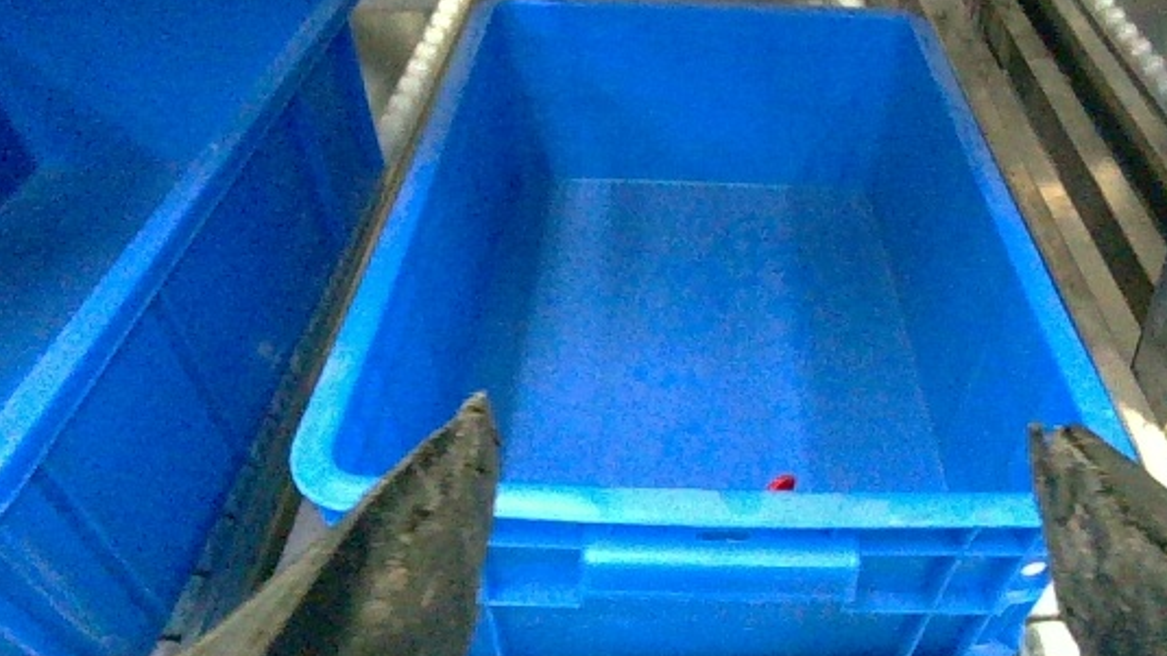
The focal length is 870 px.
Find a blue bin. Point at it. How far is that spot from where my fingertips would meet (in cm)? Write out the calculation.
Where the fingertips would meet: at (762, 448), depth ≈ 10.0 cm
Blue bin: at (725, 256), depth ≈ 71.0 cm
Ahead = object depth − fingertip depth = 71.0 − 10.0 = 61.0 cm
Right of the fingertips ≈ 1.7 cm
Down from the fingertips ≈ -2.1 cm
Total distance = √(ahead² + right² + down²) = √(61.0² + 1.7² + (-2.1)²) = 61.1 cm
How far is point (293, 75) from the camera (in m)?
0.57
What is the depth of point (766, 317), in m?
0.65
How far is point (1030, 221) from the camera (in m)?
0.73
